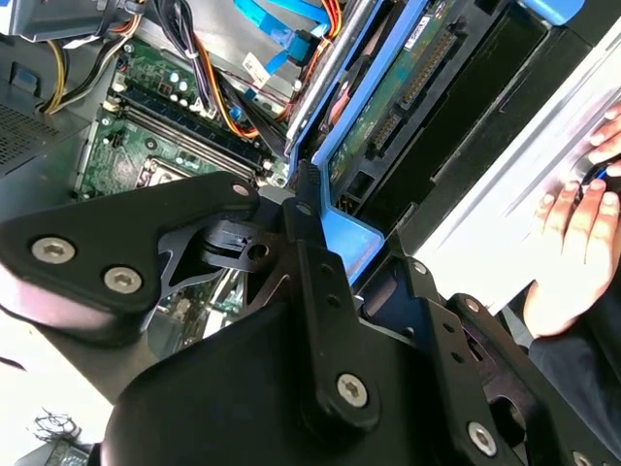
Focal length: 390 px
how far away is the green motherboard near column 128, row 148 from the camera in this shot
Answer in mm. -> around 370 millimetres
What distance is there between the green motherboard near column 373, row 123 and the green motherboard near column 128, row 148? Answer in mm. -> around 311 millimetres
